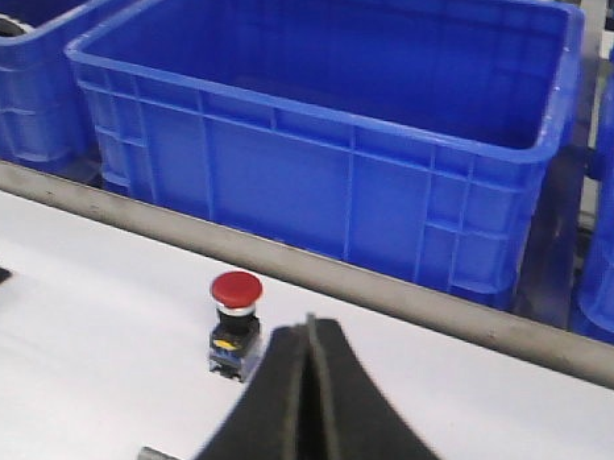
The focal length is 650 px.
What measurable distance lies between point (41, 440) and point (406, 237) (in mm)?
309

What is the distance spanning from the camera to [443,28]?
2.379 ft

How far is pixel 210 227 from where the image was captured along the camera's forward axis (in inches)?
24.26

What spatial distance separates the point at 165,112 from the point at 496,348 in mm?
349

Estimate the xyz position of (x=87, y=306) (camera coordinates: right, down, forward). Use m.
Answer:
(-0.187, 0.065, 0.557)

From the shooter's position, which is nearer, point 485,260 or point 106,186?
point 485,260

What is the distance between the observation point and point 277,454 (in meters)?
0.076

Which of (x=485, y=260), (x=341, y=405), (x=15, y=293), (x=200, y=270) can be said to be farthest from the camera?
(x=200, y=270)

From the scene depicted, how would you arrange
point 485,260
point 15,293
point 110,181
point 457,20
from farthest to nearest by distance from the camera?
point 457,20, point 110,181, point 15,293, point 485,260

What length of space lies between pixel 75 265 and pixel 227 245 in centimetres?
14.1

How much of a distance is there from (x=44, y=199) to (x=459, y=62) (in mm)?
485

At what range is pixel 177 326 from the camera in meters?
0.544

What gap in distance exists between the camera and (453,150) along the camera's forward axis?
1.554 feet

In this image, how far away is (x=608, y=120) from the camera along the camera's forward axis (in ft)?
1.817

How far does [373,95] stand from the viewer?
80.2 centimetres

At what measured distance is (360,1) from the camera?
745 millimetres

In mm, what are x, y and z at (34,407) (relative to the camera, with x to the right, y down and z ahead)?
(-190, 124, 461)

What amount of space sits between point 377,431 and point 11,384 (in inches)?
18.31

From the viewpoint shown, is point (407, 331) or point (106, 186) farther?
point (106, 186)

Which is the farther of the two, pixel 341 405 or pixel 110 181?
pixel 110 181

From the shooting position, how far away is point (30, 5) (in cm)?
94.8

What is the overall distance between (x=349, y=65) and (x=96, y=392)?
0.494 metres

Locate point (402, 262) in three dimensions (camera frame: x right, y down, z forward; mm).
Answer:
(82, 28, 564)
